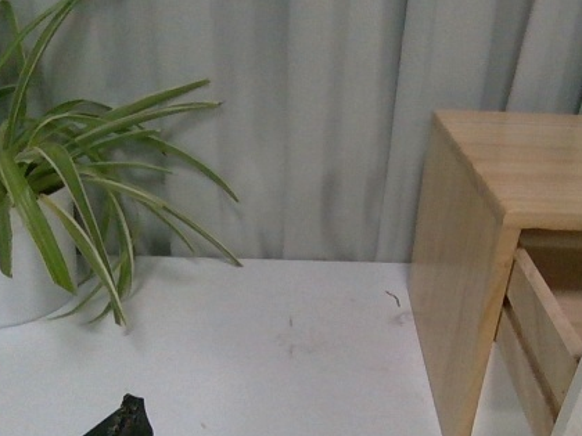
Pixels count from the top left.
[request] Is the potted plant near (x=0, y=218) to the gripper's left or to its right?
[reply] left
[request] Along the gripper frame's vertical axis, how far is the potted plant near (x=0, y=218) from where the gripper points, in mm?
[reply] 91 millimeters down
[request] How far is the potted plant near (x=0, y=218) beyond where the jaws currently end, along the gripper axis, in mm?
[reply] ~315 millimeters
